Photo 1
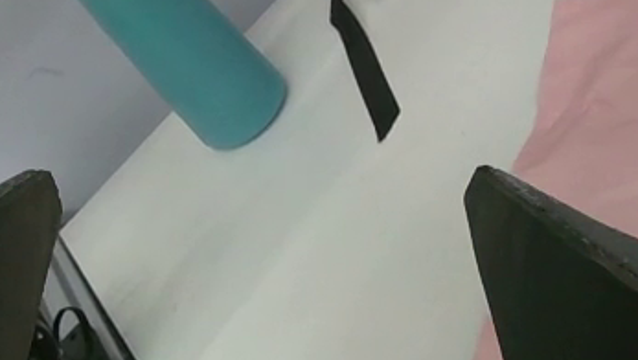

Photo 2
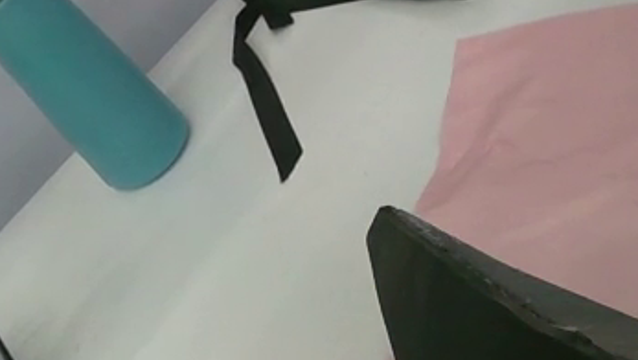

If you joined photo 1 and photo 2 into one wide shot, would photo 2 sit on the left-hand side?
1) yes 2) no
2)
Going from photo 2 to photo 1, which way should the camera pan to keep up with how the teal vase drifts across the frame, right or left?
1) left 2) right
2)
